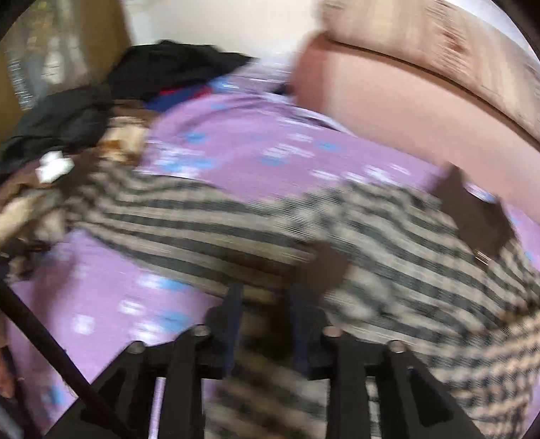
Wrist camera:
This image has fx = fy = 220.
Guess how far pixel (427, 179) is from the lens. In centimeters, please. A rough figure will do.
28cm.
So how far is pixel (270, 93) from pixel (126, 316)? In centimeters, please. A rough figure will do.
48cm.
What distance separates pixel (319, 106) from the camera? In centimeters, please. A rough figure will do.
38cm.
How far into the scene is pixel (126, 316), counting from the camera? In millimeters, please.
167mm.
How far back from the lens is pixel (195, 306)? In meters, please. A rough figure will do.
0.18m.
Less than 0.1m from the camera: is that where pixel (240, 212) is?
No.
